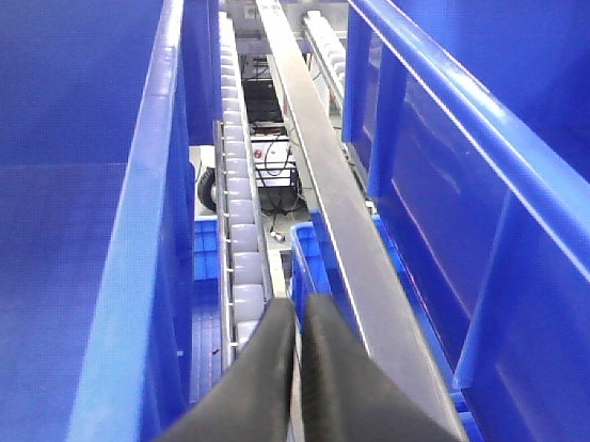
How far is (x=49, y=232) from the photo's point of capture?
1.382ft

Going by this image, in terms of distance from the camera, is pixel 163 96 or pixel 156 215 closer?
pixel 156 215

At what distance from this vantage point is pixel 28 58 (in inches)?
16.85

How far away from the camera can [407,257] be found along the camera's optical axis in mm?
413

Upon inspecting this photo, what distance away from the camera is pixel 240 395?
78 millimetres

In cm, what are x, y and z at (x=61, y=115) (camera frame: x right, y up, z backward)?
(-20.3, 9.1, -46.0)

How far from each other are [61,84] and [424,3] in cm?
32.5

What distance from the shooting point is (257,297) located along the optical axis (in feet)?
1.293

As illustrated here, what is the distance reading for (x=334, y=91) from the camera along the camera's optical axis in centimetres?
72.5

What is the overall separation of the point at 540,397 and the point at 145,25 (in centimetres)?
37.9

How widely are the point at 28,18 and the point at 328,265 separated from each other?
0.987ft

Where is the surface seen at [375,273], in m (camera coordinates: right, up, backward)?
(0.047, -0.031, -0.313)

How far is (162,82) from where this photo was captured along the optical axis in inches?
11.28

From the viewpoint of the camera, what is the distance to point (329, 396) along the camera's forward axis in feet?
0.263

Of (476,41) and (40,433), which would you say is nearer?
(40,433)

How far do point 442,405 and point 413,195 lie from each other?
0.586ft

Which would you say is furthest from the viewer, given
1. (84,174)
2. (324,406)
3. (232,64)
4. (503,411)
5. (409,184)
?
(232,64)
